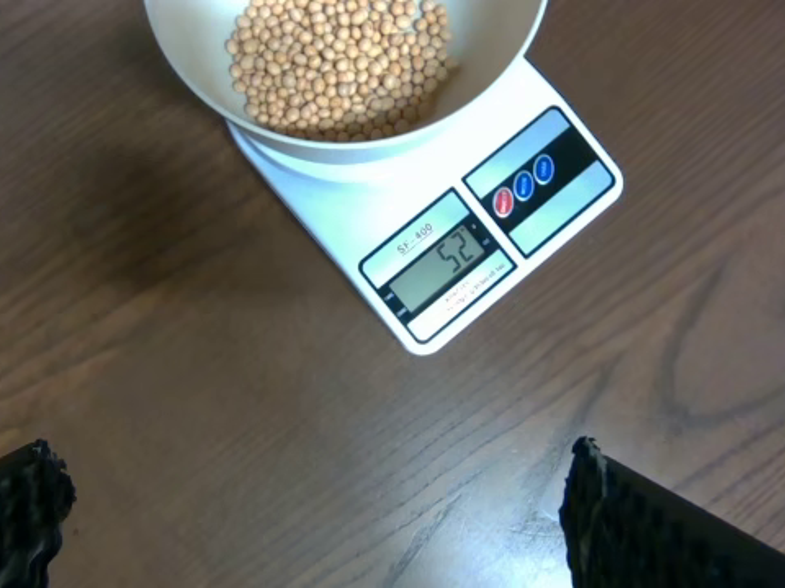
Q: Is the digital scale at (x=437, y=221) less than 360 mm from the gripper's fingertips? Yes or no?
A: yes
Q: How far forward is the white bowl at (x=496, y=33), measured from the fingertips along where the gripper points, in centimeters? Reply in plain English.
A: In the pointing direction, the distance still to close between the jaws and the white bowl at (x=496, y=33) is 19.7 cm.
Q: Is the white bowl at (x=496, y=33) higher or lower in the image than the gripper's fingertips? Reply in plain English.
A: In the image, the white bowl at (x=496, y=33) appears higher than the gripper's fingertips.
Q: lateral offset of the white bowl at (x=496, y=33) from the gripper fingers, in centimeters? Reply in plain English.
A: The arm's lateral step to align the jaws with the white bowl at (x=496, y=33) is 8.0 cm to the right.
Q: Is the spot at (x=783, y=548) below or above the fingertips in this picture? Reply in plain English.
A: The spot at (x=783, y=548) appears below the fingertips in the picture.
